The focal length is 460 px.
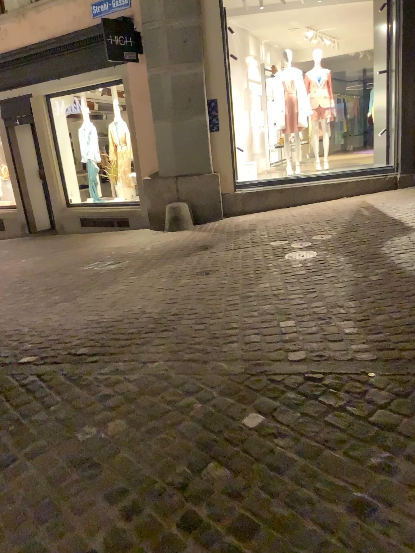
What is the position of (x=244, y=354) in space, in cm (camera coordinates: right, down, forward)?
(20, 45, 248)

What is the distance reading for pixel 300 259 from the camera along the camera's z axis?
13.7ft

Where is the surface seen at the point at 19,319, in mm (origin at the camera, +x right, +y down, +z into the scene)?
(-1472, 388, 3600)

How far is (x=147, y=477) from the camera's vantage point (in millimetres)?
1704

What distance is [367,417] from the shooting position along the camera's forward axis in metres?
1.82

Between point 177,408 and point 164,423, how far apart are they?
0.11m

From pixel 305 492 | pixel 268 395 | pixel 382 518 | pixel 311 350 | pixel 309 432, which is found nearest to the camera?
pixel 382 518

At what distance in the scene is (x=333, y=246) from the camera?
447 centimetres

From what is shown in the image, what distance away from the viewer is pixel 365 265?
3664 millimetres

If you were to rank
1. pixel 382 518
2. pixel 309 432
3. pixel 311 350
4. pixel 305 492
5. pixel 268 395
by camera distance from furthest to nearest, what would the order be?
1. pixel 311 350
2. pixel 268 395
3. pixel 309 432
4. pixel 305 492
5. pixel 382 518

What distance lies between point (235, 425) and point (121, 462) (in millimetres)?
481

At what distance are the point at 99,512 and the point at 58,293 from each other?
2.90 metres

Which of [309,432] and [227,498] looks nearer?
[227,498]

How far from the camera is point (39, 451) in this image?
1.95m

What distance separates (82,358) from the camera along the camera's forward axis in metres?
2.72

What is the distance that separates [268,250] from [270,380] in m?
2.63

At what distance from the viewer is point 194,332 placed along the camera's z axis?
2854 mm

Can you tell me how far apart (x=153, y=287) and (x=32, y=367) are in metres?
1.49

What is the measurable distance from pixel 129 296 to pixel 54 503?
2298 millimetres

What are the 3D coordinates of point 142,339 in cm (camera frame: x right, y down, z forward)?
(-40, 43, 288)

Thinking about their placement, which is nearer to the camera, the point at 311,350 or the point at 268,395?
the point at 268,395

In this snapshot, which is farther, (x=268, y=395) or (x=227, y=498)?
(x=268, y=395)

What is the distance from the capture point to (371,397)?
1935 mm
